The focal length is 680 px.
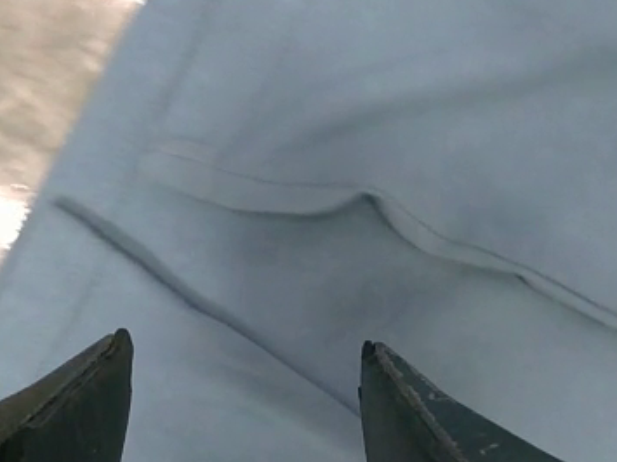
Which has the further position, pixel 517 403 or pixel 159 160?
pixel 517 403

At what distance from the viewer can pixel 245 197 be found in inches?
8.20

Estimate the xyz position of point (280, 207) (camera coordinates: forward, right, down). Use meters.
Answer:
(0.209, -0.009, -0.007)

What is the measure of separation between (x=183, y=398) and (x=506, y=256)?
11.3cm

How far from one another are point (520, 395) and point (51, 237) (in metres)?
0.16

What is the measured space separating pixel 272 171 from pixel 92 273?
0.06m

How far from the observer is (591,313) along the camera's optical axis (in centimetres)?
22.3

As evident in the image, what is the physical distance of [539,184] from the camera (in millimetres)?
215

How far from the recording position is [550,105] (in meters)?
0.21

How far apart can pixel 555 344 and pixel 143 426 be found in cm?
13.7

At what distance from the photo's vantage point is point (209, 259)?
211 mm

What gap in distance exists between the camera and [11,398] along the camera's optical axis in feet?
0.33

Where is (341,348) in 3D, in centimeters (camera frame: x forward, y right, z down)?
(21.8, 1.0, 3.8)

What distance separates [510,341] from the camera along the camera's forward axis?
0.22 meters

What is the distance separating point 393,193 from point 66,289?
10.6 cm

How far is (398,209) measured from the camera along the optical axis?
0.21 metres

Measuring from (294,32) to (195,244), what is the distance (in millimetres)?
70

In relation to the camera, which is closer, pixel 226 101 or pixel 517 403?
pixel 226 101

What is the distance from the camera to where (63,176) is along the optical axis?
0.666 feet

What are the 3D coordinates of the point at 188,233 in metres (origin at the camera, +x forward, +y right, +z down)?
(0.209, -0.037, 0.001)

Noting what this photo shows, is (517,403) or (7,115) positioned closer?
(7,115)
